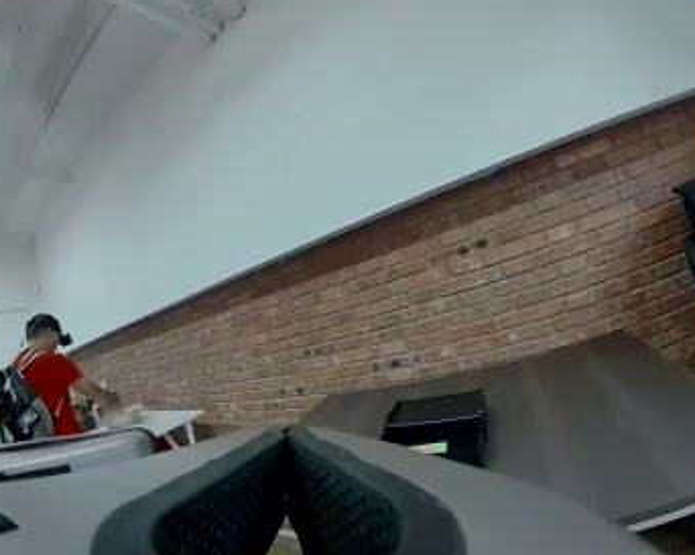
Between point (35, 242) and the container at (439, 423), which is at greater depth?
point (35, 242)
How far is it from point (49, 208) over to the container at (439, 423)? No need to be exact.
about 14 feet
Give me the depth of point (49, 208). No need to be exact.
about 8 feet
Has point (190, 153) got more than 2 feet of space between it and the camera?
yes
How far does point (88, 96) lie from the point of view of this shot? No need to be exact.
about 5 feet
How far apart are point (190, 153) and point (35, 242) in real space, point to point? No need to be exact.
about 12 feet
What depth does the camera see point (462, 450) at? No need to be exact.
about 2 feet
